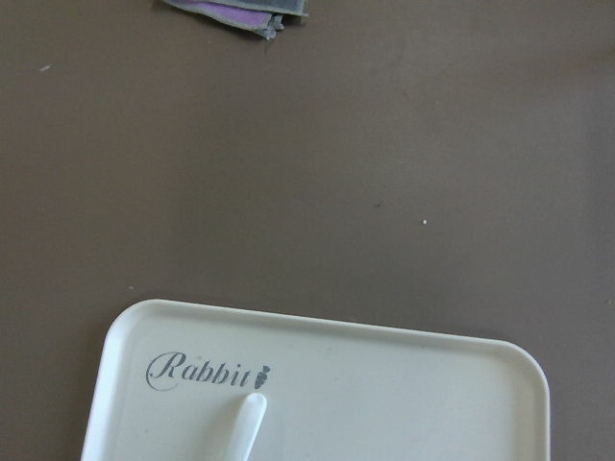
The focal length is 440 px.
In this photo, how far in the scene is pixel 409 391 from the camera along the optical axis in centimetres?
31.0

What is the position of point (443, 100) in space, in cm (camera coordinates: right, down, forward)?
(11.0, -10.5, 36.2)

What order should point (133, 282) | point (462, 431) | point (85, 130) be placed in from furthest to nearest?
point (85, 130)
point (133, 282)
point (462, 431)

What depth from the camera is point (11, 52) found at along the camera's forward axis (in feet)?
1.249

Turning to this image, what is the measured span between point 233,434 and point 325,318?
0.332 feet

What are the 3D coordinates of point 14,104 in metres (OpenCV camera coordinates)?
(-0.245, -0.104, 0.369)

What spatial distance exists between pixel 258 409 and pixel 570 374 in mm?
220

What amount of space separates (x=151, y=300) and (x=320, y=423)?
0.483ft

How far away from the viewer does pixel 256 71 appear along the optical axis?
0.372 meters

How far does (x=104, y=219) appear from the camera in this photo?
0.346m

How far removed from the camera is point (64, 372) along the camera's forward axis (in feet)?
1.051

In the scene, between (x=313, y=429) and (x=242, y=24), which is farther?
(x=242, y=24)

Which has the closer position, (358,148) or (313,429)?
(313,429)

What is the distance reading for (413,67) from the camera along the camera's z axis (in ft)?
1.213

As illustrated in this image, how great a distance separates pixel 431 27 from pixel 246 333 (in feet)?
0.967

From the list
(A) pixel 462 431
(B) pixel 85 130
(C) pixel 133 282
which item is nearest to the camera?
(A) pixel 462 431

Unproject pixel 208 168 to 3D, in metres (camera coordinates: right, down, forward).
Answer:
(-0.080, -0.048, 0.353)

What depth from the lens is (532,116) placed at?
1.172ft

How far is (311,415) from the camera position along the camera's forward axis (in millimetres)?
308

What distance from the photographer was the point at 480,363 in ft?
1.025

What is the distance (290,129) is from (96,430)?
0.261 meters

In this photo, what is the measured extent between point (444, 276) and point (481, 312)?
0.121ft
